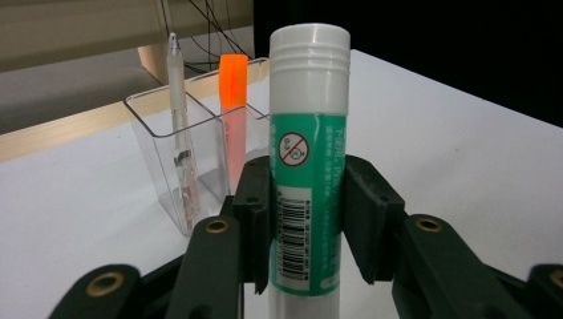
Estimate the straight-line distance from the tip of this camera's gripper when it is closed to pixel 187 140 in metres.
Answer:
0.097

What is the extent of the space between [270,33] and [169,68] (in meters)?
1.323

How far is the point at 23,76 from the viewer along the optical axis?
1.846 meters

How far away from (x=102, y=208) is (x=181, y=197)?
0.098m

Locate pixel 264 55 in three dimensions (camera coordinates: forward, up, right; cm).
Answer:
(150.7, 54.8, -8.7)

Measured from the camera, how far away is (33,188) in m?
0.264

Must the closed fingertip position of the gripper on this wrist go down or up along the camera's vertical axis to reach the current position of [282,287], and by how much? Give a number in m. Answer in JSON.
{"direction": "down", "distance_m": 0.030}

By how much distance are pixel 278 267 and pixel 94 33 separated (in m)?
1.666

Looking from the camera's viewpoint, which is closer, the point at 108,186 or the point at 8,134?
the point at 108,186

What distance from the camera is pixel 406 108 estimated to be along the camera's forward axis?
1.338 feet

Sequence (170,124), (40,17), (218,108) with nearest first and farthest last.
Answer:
(170,124), (218,108), (40,17)

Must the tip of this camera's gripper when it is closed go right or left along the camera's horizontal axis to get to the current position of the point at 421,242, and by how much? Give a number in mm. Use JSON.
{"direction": "right", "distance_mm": 19}

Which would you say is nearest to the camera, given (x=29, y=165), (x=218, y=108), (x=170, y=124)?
(x=170, y=124)

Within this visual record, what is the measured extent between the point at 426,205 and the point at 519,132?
21.5 centimetres

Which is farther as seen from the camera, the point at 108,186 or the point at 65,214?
the point at 108,186

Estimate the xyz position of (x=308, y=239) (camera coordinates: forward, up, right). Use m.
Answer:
(0.081, -0.022, 0.008)

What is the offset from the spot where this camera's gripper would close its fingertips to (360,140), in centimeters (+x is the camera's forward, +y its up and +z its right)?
(23.1, 3.1, 8.5)

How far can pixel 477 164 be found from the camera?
0.319 meters

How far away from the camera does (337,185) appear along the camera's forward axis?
0.082m

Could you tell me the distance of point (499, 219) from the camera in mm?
259

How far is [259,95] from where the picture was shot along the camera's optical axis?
1.339 ft

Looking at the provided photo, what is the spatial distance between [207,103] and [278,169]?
178mm

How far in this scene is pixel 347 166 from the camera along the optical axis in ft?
0.284

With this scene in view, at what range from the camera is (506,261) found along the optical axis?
228 millimetres

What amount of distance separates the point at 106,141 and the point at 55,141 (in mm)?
87

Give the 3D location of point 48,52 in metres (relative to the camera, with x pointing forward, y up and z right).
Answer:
(1.277, 0.479, -1.041)

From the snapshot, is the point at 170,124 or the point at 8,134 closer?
the point at 170,124
